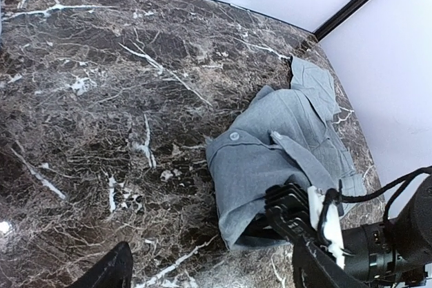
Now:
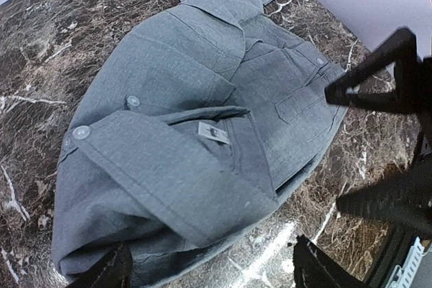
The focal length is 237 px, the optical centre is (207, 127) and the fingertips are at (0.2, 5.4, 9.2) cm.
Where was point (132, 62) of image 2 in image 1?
[276, 112]
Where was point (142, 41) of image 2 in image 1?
[282, 102]
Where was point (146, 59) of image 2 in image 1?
[283, 115]
